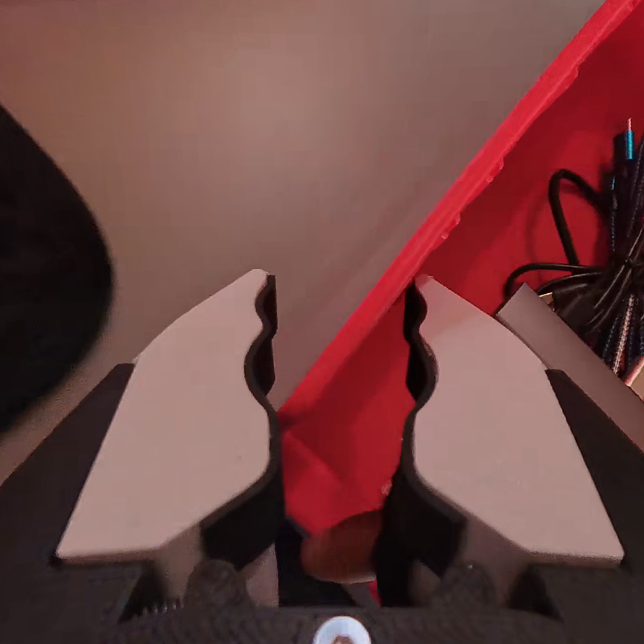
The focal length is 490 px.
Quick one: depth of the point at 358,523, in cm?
The camera sees the point at 358,523 at a depth of 13.2 centimetres.
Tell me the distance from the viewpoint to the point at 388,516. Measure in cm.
Looking through the camera, the point at 388,516 is about 12.9 centimetres away.
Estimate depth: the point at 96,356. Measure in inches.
Looking through the camera, the point at 96,356 is about 6.8 inches away.
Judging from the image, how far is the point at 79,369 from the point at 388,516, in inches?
In the real scene, the point at 79,369 and the point at 388,516 are separated by 4.5 inches, point to point.
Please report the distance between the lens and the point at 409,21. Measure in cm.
In this image, the depth of the point at 409,21 is roughly 23.0 centimetres.
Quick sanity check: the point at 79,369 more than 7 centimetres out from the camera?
Yes
